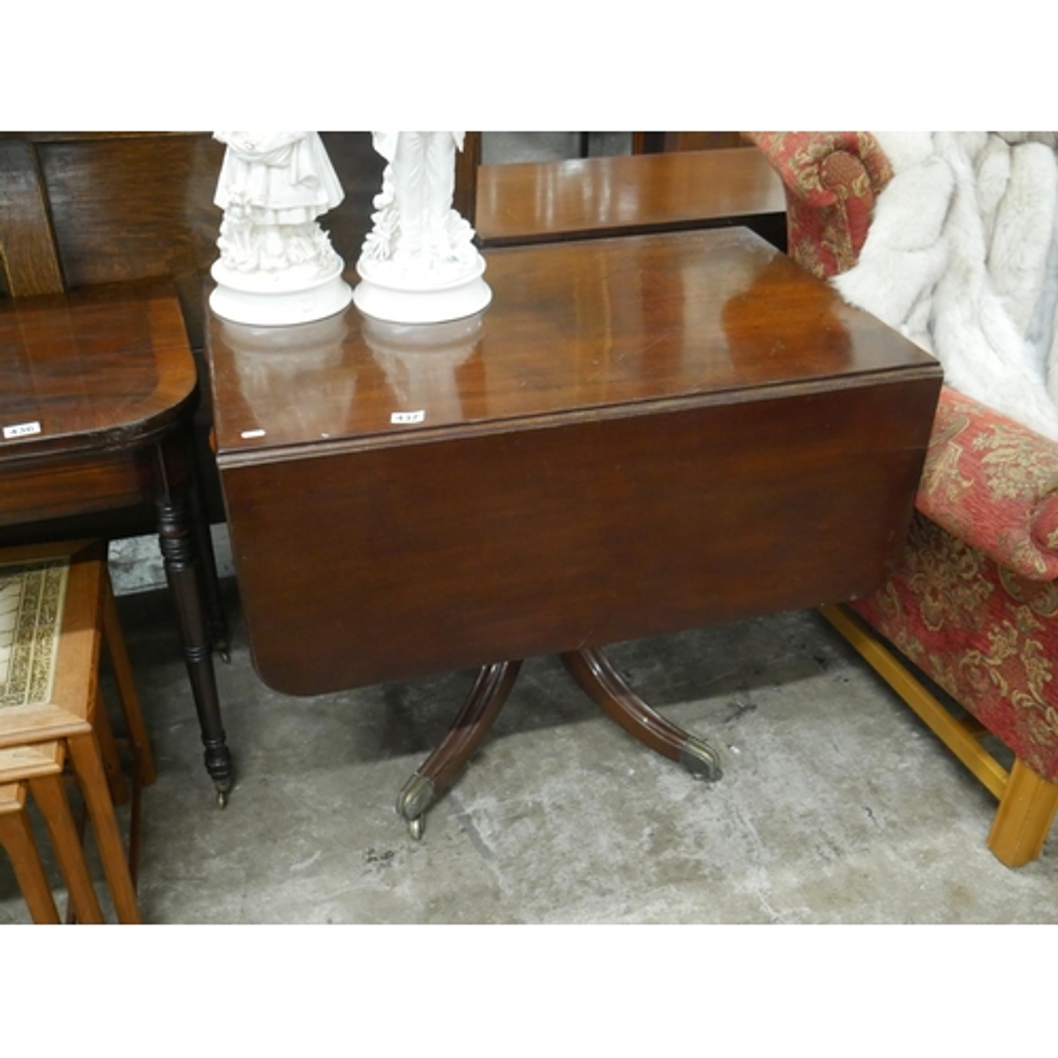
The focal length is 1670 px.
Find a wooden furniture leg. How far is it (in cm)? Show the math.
Pixel: (195, 635)
Edge pixels: (168, 496), (225, 805)
Span in the image = √((225 - 168)² + (805 - 496)²) = 314 px
Actual span ≈ 44.4 cm
Distance from the camera = focal length · actual span / span in the image = 1670 · 44.4 / 314 = 236.1 cm
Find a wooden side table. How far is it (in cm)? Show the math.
Pixel: (566, 470)
Edge pixels: (235, 540), (934, 394)
Span in the image = √((934 - 235)² + (540 - 394)²) = 714 px
Actual span ≈ 96.2 cm
Distance from the camera = focal length · actual span / span in the image = 1670 · 96.2 / 714 = 225.0 cm
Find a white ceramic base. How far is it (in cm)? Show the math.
Pixel: (278, 297)
Edge pixels: (210, 297), (352, 295)
Span in the image = √((352 - 210)² + (297 - 295)²) = 142 px
Actual span ≈ 19.7 cm
Distance from the camera = focal length · actual span / span in the image = 1670 · 19.7 / 142 = 231.7 cm
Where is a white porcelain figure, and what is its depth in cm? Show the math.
Pixel: (276, 231)
Edge pixels: (271, 132), (280, 324)
Span in the image = √((280 - 271)² + (324 - 132)²) = 192 px
Actual span ≈ 26.5 cm
Distance from the camera = focal length · actual span / span in the image = 1670 · 26.5 / 192 = 230.5 cm
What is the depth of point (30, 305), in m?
2.419
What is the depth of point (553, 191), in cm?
290.8
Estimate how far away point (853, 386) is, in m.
2.243
